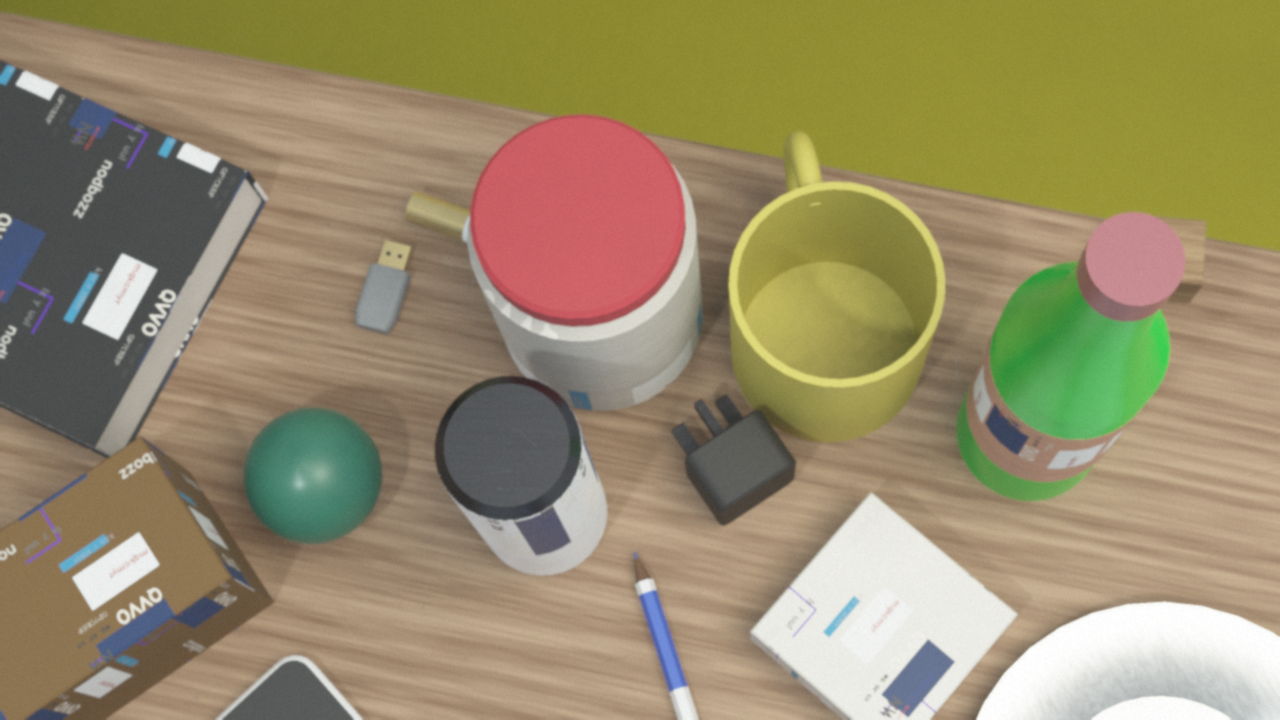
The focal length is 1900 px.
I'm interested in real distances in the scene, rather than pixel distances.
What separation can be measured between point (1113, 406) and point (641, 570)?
8.79 inches

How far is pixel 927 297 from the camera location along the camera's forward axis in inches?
29.85

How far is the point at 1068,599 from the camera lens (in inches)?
30.79

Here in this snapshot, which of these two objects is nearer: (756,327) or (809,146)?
(809,146)

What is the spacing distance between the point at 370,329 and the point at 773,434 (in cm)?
18.6

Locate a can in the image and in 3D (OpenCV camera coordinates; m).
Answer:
(522, 474), at (-0.042, 0.040, 0.671)

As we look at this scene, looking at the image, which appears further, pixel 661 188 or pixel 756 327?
pixel 756 327

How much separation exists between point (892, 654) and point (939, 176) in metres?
0.90

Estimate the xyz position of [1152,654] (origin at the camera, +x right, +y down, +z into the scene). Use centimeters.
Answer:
(20.6, 11.8, 76.4)

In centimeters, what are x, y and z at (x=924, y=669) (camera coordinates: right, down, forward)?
(11.3, 12.3, 75.2)

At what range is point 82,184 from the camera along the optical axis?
81.7 centimetres

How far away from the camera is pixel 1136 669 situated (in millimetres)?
764

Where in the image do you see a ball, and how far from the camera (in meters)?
(312,475), 0.756 meters

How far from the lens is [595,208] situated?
2.283 feet

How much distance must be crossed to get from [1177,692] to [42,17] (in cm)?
126.4

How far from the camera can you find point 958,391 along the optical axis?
808mm

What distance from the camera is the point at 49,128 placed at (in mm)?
825

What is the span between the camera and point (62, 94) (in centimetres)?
82.9
